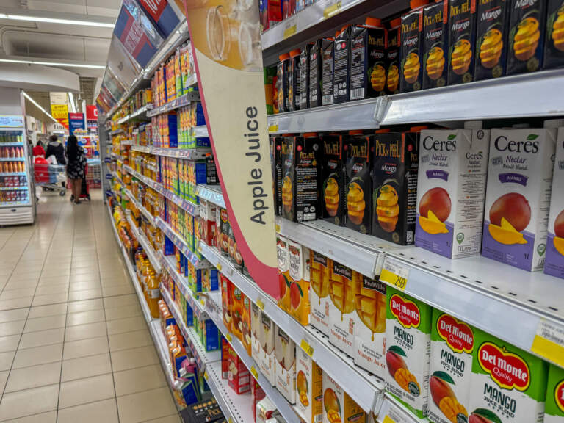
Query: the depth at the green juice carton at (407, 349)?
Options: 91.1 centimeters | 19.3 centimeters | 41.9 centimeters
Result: 91.1 centimeters
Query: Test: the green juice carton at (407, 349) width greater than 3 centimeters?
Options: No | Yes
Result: Yes
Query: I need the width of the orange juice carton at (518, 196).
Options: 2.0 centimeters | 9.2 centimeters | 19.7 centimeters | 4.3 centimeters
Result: 9.2 centimeters
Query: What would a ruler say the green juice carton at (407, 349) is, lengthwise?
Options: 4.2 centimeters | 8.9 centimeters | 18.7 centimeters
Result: 18.7 centimeters
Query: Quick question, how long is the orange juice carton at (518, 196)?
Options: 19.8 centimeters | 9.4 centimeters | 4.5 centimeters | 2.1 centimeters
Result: 19.8 centimeters
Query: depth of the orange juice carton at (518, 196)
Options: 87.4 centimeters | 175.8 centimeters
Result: 87.4 centimeters
